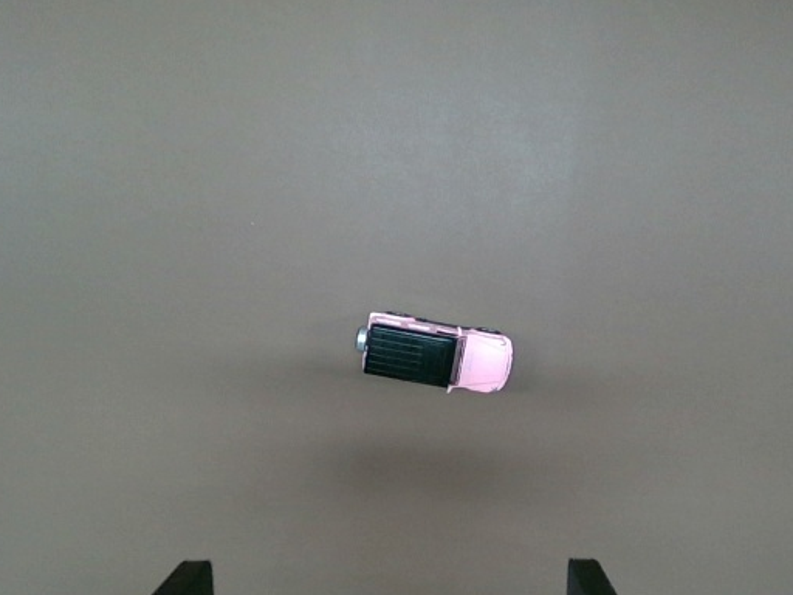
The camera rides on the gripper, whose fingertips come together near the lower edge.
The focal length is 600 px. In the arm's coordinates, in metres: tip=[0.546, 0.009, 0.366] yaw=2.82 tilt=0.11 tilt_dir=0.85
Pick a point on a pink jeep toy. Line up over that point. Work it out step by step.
Pink jeep toy: at (412, 349)
Spot straight below the gripper: (432, 350)
Error right in the image ≈ -0.015 m
Error up in the image ≈ 0.001 m
Image right, in the arm's axes = (cos(yaw), sin(yaw)) = (cos(2.82), sin(2.82)) = (-0.949, 0.316)
Image up, in the arm's axes = (-sin(yaw), cos(yaw)) = (-0.316, -0.949)
Move = error right × image right + error up × image up = -0.015 × (-0.949, 0.316) + 0.001 × (-0.316, -0.949) = (0.014, -0.006) m
Target = tip + move = (0.546, 0.009) + (0.014, -0.006) = (0.560, 0.003) m
Distance to move = √(0.014² + (-0.006)²) = 0.015 m
Lined up already (within 0.02 m)? 0.015 < 0.02, so yes
